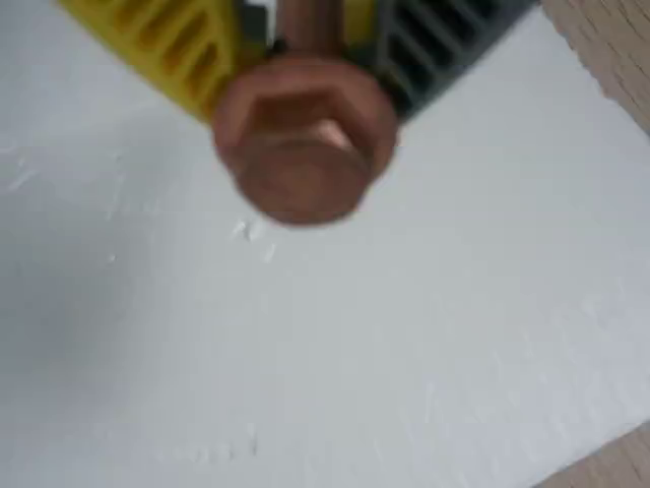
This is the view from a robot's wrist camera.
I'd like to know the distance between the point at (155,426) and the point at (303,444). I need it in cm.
8.1 cm
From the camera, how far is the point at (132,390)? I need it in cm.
24.9 cm
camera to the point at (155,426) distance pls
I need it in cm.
25.0 cm
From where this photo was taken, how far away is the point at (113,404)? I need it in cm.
25.0 cm
